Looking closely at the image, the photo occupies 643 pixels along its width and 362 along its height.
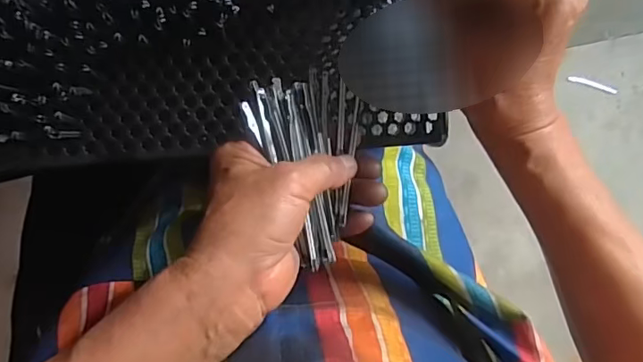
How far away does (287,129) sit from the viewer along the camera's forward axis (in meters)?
0.308

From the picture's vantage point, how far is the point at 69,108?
0.333 m

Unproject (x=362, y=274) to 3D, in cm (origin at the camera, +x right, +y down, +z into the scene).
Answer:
(2.9, 6.7, 38.2)

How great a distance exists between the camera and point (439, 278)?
420 mm

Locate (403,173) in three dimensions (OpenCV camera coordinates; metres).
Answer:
(0.072, -0.007, 0.471)

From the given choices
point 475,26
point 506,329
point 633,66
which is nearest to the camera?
point 475,26

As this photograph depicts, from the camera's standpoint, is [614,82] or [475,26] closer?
[475,26]

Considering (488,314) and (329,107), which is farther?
(488,314)

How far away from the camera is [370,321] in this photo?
31.5cm

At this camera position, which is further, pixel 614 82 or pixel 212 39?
pixel 614 82

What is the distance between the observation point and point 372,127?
375mm

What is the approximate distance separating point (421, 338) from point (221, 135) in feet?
0.594

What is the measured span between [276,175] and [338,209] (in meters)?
0.062

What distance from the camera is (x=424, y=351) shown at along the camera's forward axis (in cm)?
30.6

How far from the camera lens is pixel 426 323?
34.9 centimetres

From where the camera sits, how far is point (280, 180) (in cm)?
27.9

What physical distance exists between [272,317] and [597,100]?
953 mm

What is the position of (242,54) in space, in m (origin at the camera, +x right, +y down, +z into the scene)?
(-0.053, -0.085, 0.350)

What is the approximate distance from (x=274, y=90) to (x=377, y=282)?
154mm

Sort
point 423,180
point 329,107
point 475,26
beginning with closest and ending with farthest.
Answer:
1. point 475,26
2. point 329,107
3. point 423,180

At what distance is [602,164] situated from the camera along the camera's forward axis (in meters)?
1.051

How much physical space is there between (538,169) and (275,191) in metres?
0.149

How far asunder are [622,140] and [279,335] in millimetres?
988
